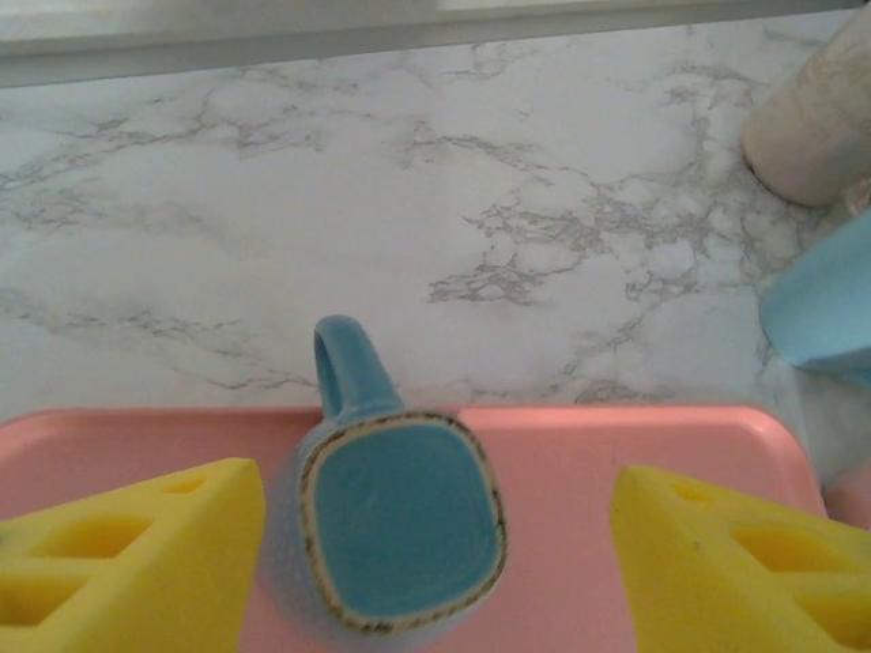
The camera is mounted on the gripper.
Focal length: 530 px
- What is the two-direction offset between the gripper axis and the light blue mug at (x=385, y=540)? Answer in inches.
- 0.5 inches left and 1.3 inches down
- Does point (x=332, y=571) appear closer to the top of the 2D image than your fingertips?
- no
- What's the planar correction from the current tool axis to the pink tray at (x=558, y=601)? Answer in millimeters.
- 52 millimeters right and 144 millimeters down
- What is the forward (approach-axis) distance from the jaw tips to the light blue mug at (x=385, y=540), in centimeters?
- ~1.5 centimeters
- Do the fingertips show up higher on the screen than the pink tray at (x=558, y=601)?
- yes
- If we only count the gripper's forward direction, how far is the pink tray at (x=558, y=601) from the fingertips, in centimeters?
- ~7.2 centimeters
